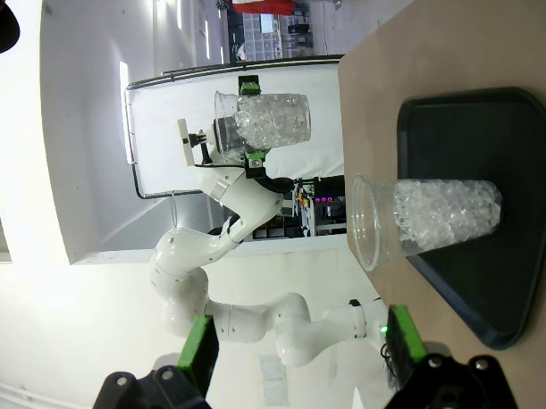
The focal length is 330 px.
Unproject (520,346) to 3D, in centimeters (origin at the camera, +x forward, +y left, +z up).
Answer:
(25.1, -26.6, -14.9)

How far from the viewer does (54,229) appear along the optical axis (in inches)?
59.60

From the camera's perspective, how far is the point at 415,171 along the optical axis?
545 mm

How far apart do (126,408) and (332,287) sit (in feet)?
4.565

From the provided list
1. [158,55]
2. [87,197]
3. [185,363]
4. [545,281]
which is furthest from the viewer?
[158,55]

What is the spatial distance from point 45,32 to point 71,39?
11.19 inches

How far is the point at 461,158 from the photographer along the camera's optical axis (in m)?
0.378

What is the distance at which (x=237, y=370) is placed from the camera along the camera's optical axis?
1421 mm

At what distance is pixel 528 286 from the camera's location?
0.800 ft

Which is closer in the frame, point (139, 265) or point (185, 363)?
point (185, 363)

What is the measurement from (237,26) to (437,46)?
524.3 centimetres

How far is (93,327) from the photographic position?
4.831 feet

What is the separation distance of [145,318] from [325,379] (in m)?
0.943

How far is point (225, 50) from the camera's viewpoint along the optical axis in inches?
197.87

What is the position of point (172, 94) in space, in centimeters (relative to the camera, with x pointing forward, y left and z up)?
(194.6, 63.8, 71.1)

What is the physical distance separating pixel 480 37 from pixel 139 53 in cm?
306.0

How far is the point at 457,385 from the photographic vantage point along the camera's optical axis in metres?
0.079

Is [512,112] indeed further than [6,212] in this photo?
No

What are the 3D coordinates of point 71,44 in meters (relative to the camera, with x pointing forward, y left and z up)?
(1.663, 1.315, 1.068)

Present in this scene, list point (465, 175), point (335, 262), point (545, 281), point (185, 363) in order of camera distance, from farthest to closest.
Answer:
point (335, 262) → point (465, 175) → point (545, 281) → point (185, 363)

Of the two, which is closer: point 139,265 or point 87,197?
point 139,265

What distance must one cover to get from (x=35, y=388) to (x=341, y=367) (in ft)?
6.632

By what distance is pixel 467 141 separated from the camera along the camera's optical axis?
1.176 ft
